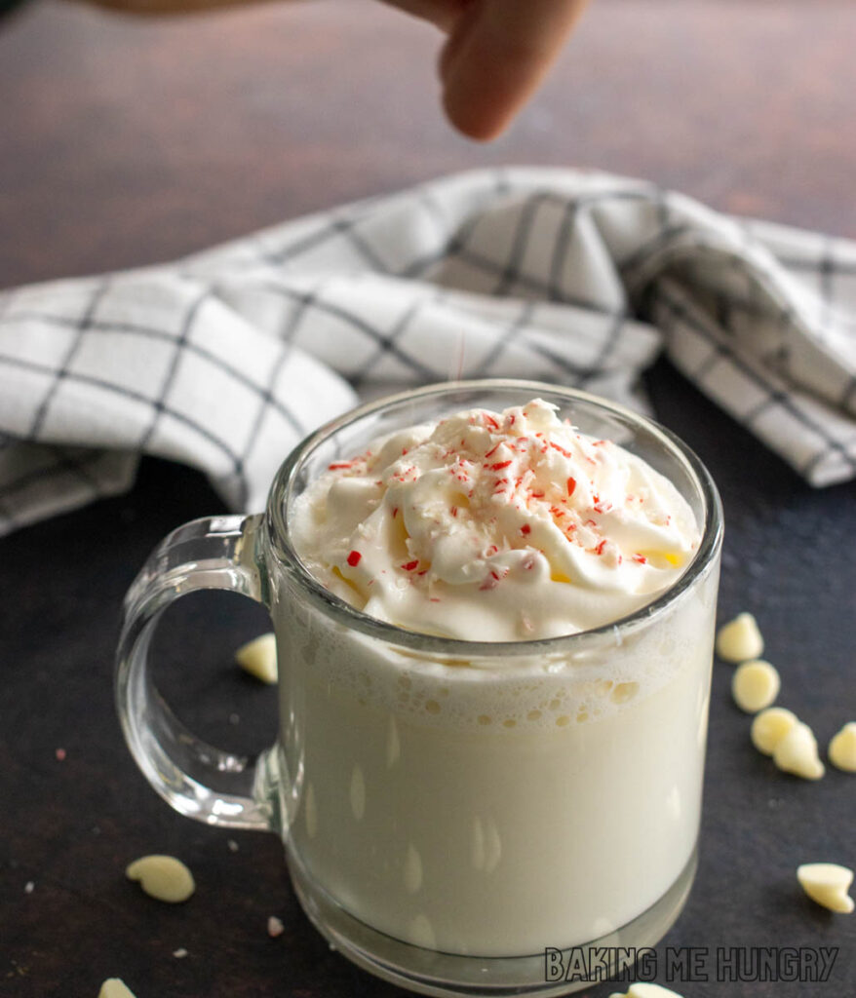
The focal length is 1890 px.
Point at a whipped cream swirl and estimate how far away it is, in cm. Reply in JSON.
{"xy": [494, 528], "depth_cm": 32.5}
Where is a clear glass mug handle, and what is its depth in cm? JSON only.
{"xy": [152, 714], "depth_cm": 36.6}
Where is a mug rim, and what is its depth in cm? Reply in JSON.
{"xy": [492, 646], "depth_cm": 30.4}
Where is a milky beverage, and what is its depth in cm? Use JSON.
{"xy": [488, 731], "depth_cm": 31.4}
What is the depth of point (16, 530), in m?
0.466
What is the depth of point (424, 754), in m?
0.319
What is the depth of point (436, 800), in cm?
32.3
